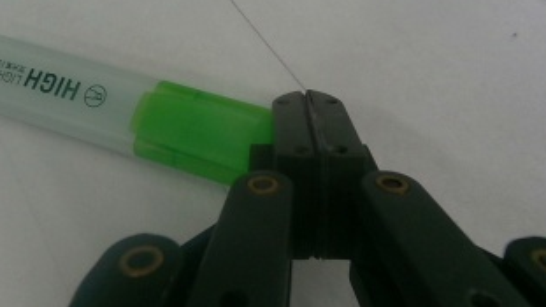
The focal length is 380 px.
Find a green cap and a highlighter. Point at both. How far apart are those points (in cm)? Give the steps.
Green cap: at (197, 128), depth ≈ 10.4 cm
Highlighter: at (160, 121), depth ≈ 10.6 cm
Difference in the image plane ≈ 1.1 cm
Depth difference = 10.6 − 10.4 = 0.2 cm
Total distance = √(difference in the image plane² + depth difference²) = √(1.1² + 0.2²) = 1.1 cm
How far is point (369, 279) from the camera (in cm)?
6.9
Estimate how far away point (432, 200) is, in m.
0.07
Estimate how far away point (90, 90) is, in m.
0.11
